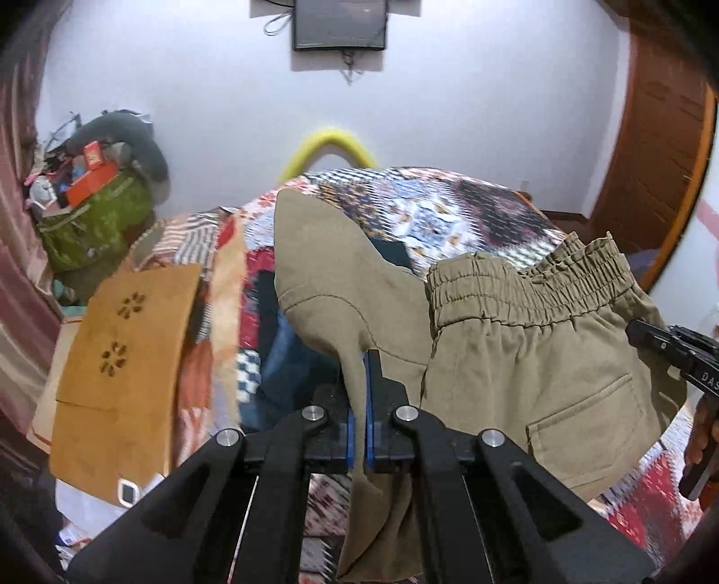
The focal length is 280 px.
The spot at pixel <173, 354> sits 38.2 cm from the camera.
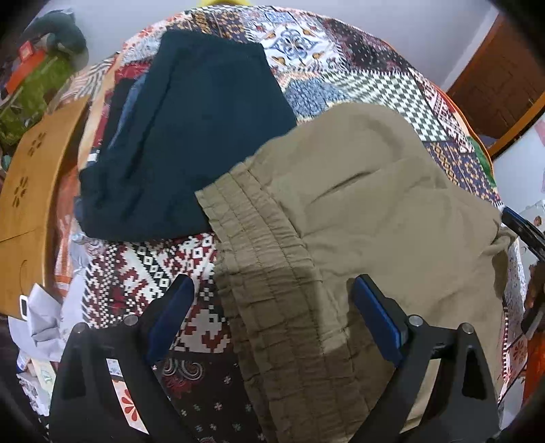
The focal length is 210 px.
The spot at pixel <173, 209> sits 18.5 cm from the camera.
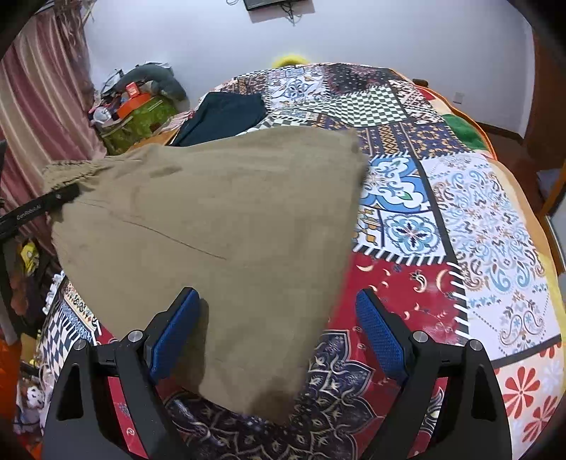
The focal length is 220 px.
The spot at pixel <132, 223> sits 16.1 cm from the camera.
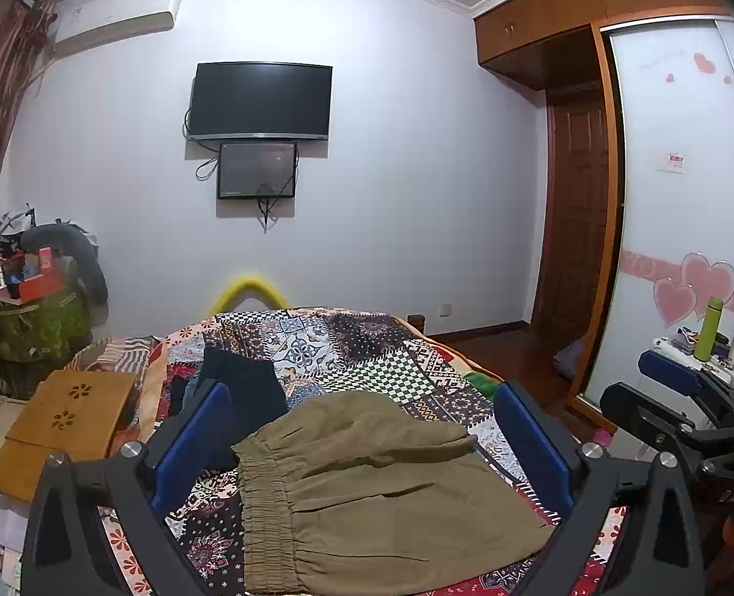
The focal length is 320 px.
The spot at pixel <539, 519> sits 30.5 cm from the camera.
